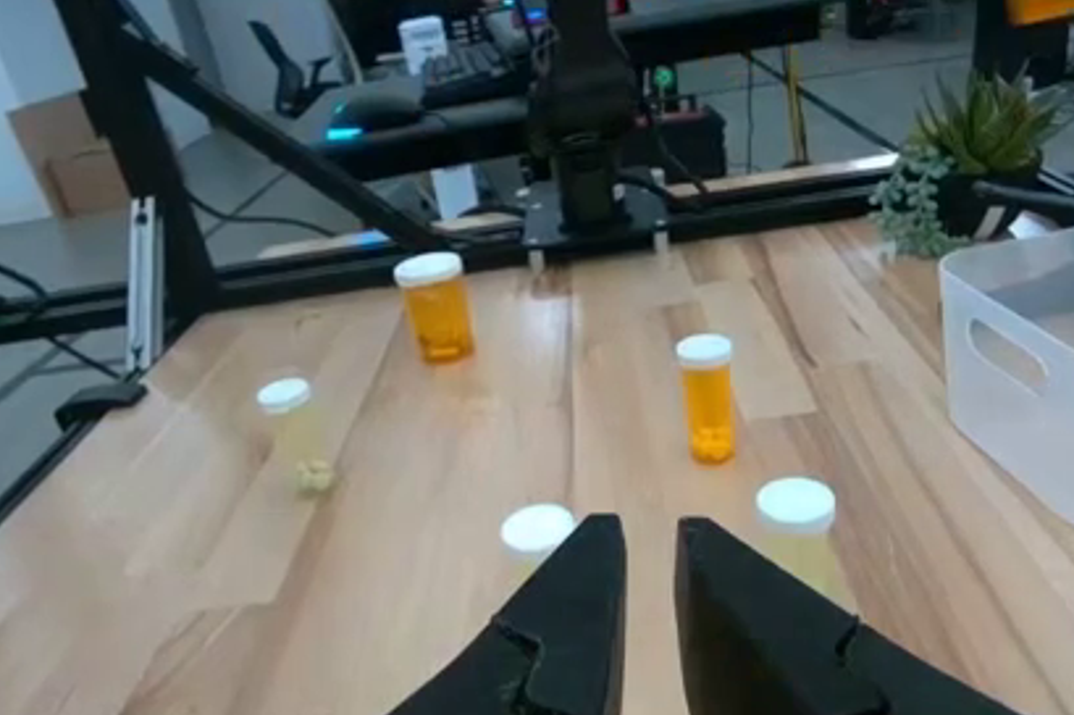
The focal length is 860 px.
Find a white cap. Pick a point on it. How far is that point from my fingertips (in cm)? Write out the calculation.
Where the fingertips would meet: pixel (666, 546), depth ≈ 10.9 cm
White cap: pixel (796, 500), depth ≈ 29.3 cm
Forward = object depth − fingertip depth = 29.3 − 10.9 = 18.4 cm
Right of the fingertips ≈ 6.3 cm
Down from the fingertips ≈ 1.6 cm
Straight-line distance = √(forward² + right² + down²) = √(18.4² + 6.3² + 1.6²) = 19.5 cm
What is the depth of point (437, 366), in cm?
58.3
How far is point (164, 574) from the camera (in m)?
0.413
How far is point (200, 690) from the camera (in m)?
0.340
